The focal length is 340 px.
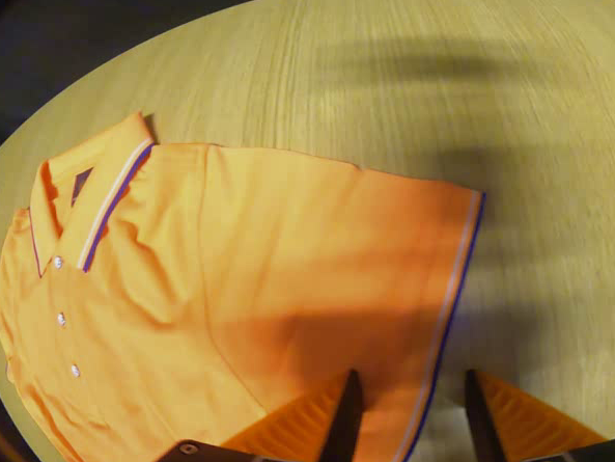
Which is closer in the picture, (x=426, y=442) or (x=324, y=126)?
(x=426, y=442)

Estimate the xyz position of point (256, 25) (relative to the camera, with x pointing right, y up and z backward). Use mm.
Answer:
(-55, 181, -218)

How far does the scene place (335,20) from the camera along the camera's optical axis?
0.196 metres

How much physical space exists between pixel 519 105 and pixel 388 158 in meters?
0.084

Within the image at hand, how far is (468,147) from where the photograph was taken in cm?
14.7

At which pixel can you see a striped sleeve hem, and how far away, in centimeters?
[448,311], 13.2 centimeters

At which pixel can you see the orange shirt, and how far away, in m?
(227,272), 0.167 m

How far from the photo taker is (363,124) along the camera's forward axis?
0.543ft

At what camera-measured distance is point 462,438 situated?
0.112m

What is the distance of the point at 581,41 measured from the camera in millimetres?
145

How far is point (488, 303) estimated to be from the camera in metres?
0.126

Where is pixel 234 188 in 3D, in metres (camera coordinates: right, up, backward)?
(-0.040, 0.025, -0.175)

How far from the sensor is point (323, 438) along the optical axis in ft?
0.272

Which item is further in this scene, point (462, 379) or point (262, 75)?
point (262, 75)

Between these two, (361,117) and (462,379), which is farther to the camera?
(361,117)

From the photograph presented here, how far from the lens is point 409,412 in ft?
0.407

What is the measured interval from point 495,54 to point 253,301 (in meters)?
0.215

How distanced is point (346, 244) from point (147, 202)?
0.131m

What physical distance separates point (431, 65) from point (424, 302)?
5.99 inches
